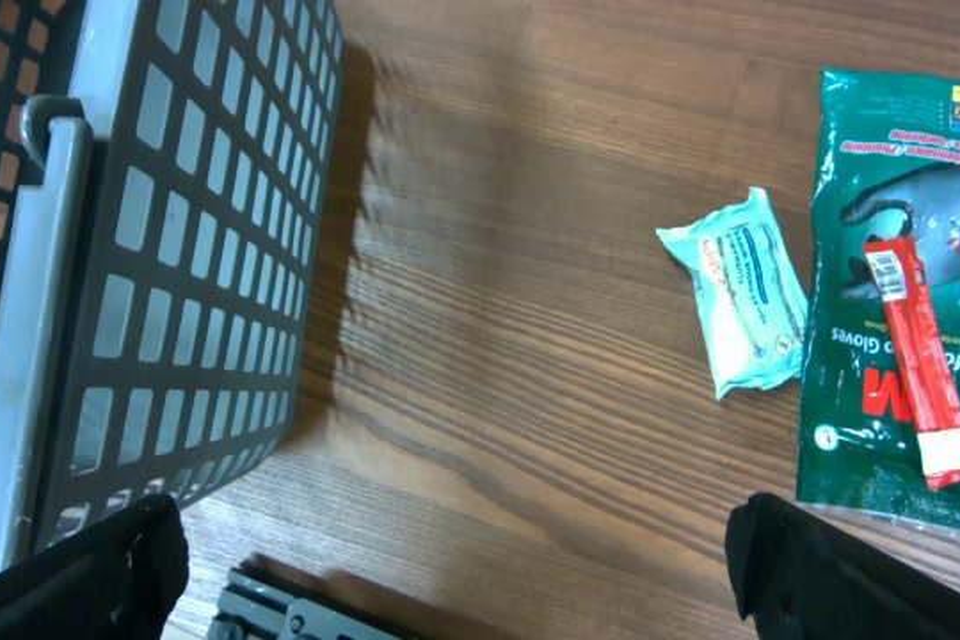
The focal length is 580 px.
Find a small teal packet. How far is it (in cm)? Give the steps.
Location: (731, 251)
Edge pixels: (713, 213), (775, 384)
Apparent size = √((775 - 713)² + (384 - 213)²) = 182 px
Physical size ≈ 11.4 cm
Depth = focal length · physical size / apparent size = 580 · 11.4 / 182 = 36.3 cm
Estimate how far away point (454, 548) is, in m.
0.391
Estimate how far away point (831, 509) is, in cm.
36.6
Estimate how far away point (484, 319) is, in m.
0.412
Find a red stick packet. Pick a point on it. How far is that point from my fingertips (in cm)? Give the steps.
Where the fingertips would meet: pixel (459, 525), depth ≈ 9.5 cm
Red stick packet: pixel (948, 447), depth ≈ 34.4 cm
Ahead = object depth - fingertip depth = 34.4 - 9.5 = 24.9 cm
Right of the fingertips ≈ 29.2 cm
Down from the fingertips ≈ 4.2 cm
Distance = √(ahead² + right² + down²) = √(24.9² + 29.2² + 4.2²) = 38.6 cm
